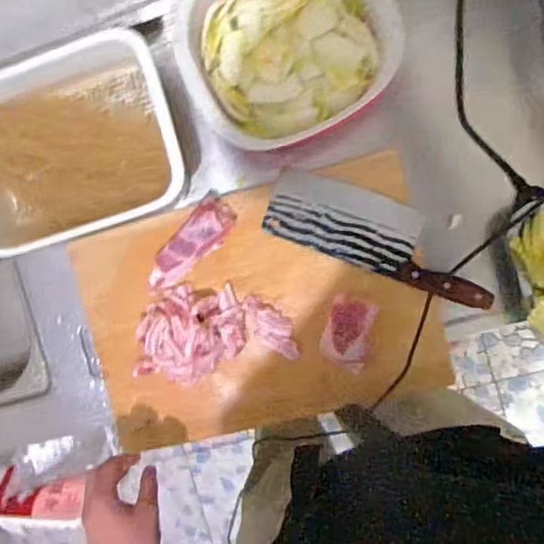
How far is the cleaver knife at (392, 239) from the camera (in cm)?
71.6
